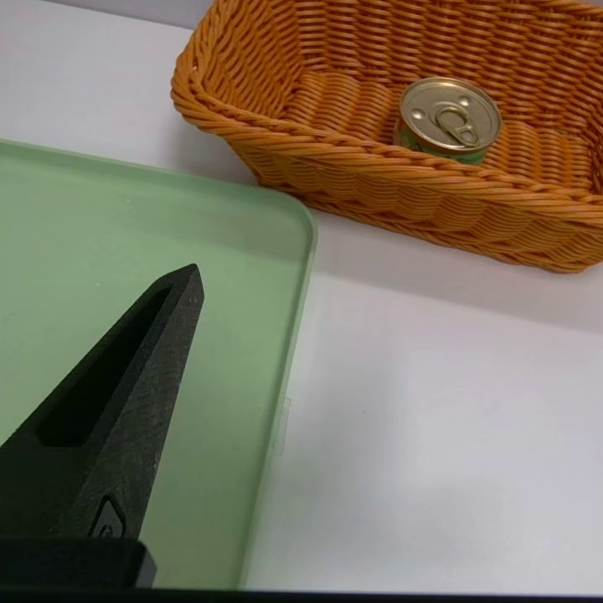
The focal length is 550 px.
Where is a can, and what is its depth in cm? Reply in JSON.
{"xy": [450, 115], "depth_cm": 34.6}
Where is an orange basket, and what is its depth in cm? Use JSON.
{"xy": [309, 82], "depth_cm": 40.1}
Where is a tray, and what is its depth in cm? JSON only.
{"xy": [0, 239], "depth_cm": 30.9}
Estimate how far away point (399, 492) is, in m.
0.266
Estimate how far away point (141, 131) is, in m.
0.371
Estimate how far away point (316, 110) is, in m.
0.386
